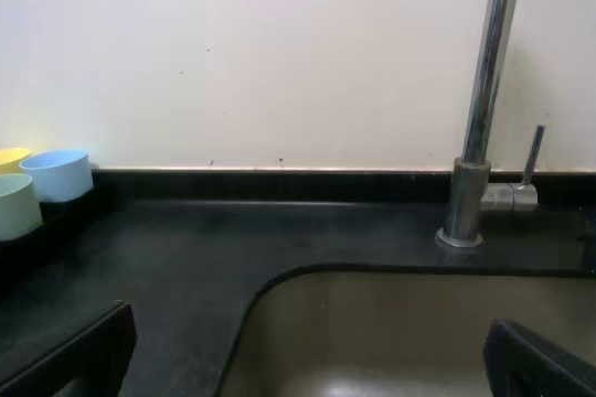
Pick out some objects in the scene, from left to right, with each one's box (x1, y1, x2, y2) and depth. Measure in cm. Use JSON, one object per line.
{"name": "light blue cup", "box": [20, 150, 94, 203], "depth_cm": 44.1}
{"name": "silver faucet", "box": [437, 0, 544, 247], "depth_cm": 37.8}

